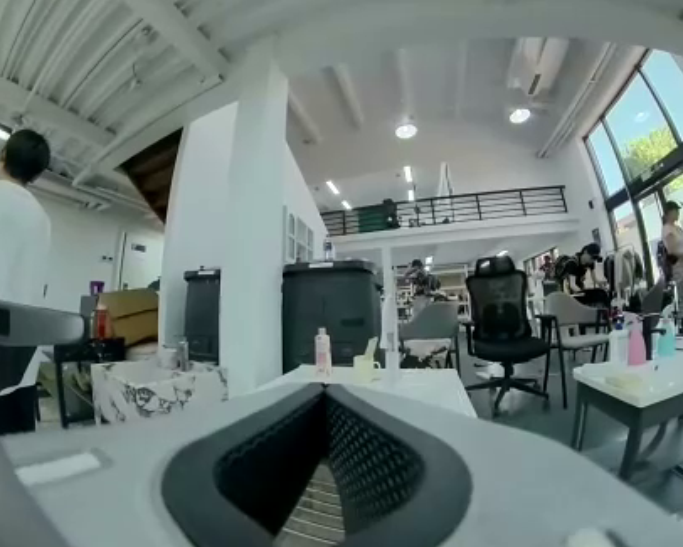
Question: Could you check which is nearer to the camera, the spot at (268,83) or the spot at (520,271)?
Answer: the spot at (268,83)

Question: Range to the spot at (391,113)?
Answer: 19.8 ft

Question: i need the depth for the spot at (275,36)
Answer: 4.3 ft

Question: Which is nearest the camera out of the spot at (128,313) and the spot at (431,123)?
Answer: the spot at (128,313)

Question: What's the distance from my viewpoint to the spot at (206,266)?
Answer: 6.0 ft

